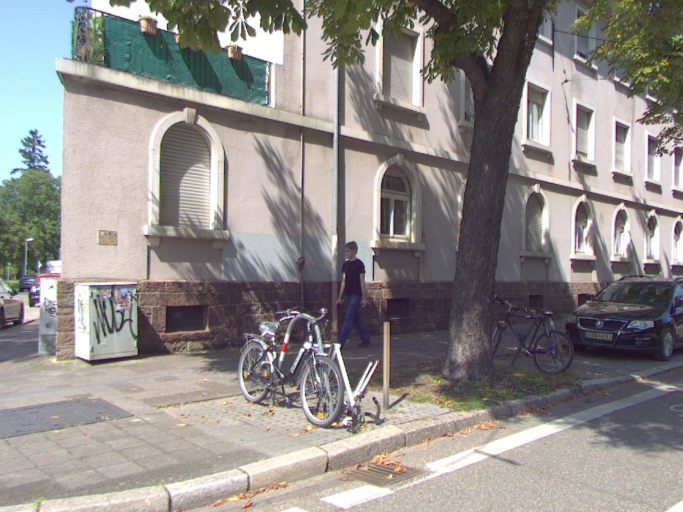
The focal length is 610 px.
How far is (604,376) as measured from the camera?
9.06m

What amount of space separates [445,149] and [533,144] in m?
4.10

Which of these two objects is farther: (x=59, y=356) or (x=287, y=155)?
(x=287, y=155)

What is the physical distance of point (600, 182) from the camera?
20.7 m

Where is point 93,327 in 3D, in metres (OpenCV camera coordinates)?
(-3.37, 0.94, 8.05)

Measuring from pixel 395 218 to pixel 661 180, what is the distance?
607 inches

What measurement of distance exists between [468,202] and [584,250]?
13.6 m

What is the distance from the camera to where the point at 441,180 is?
47.9 feet

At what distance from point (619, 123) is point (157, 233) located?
60.7 feet

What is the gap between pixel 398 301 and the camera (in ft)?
44.8

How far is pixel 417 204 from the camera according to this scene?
550 inches

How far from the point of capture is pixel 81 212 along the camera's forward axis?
8544 millimetres

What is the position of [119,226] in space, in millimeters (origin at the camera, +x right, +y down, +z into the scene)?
(-3327, -428, 8948)

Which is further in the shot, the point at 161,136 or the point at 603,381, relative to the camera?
the point at 161,136

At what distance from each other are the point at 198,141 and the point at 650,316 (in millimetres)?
8485

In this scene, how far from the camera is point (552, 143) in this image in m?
18.3

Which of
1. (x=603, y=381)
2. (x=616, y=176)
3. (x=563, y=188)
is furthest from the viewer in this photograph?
(x=616, y=176)

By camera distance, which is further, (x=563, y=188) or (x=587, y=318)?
(x=563, y=188)

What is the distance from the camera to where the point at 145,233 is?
9225 mm

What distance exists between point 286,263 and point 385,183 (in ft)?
12.3

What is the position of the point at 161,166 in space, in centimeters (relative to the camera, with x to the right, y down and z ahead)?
(-283, -135, 941)

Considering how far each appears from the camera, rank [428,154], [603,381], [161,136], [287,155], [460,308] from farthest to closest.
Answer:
[428,154], [287,155], [161,136], [603,381], [460,308]

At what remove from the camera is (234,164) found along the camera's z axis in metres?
10.4
